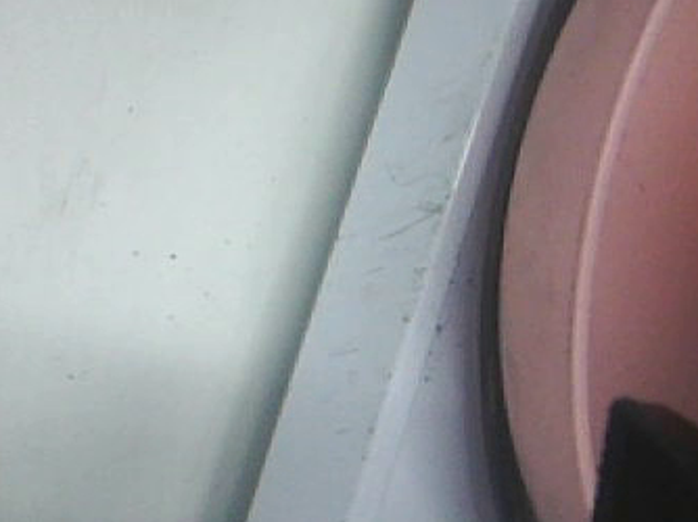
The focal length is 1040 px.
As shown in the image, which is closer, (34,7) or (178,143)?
(34,7)

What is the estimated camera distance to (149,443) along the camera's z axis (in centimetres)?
22.7

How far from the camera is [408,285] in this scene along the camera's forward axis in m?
0.20

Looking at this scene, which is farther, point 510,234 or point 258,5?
point 258,5

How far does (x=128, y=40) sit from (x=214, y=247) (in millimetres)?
49

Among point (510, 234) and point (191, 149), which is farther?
point (191, 149)

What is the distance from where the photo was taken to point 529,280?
18.0 cm

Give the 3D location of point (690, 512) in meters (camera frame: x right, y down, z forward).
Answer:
(0.032, 0.023, 0.101)

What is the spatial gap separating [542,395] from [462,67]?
0.07 meters

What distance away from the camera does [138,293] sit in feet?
0.71

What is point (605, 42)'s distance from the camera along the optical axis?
6.79 inches

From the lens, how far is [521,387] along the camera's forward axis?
18.8 cm

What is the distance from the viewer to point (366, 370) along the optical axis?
0.648 feet

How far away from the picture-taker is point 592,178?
6.51 inches

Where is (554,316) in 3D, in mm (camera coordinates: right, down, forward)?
(34, 9, 174)

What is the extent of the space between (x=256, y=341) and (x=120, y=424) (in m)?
0.04
